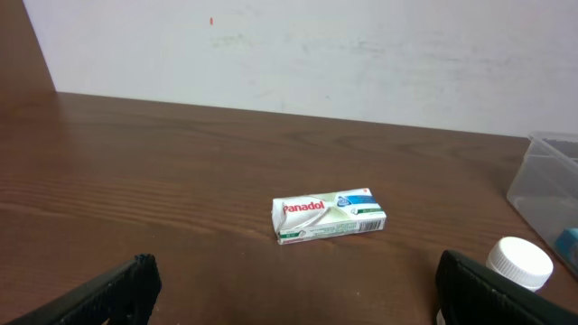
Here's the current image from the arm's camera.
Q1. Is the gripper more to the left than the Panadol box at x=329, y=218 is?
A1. Yes.

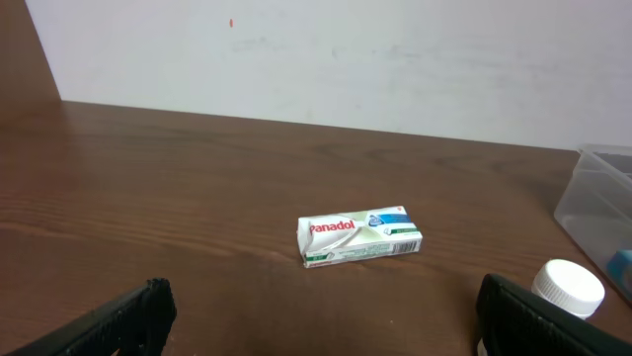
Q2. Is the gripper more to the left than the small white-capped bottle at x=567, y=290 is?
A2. Yes.

